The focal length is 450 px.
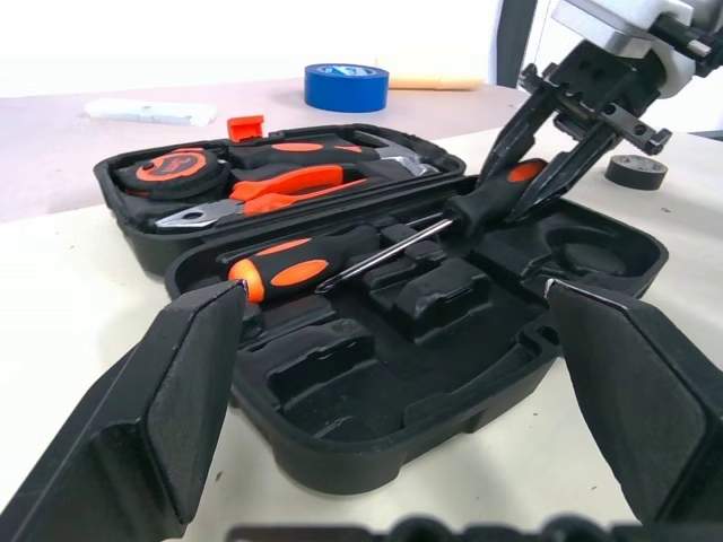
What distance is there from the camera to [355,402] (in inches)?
6.09

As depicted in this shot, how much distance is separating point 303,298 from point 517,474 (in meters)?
0.10

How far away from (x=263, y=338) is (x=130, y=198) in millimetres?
133

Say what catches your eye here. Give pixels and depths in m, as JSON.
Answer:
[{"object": "small dark grey tape roll", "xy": [637, 171], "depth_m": 0.388}]

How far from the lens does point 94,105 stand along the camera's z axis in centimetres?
48.3

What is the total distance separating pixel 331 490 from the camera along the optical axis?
0.13m

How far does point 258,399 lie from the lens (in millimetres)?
131

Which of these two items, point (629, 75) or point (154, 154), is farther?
point (154, 154)

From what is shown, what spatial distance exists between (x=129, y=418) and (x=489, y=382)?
11.6 cm

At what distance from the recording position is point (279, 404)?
0.14 metres

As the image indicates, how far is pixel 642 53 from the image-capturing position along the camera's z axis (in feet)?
0.67

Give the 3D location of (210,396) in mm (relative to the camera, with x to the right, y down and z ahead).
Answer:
(-27, 23, 80)

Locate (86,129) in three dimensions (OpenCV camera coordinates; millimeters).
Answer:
(-266, -137, 426)

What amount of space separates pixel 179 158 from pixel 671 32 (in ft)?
0.85

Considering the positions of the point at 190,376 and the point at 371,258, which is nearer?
the point at 190,376

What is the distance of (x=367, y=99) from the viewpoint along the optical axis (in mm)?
535

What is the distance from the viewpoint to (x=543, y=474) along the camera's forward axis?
14.6 cm
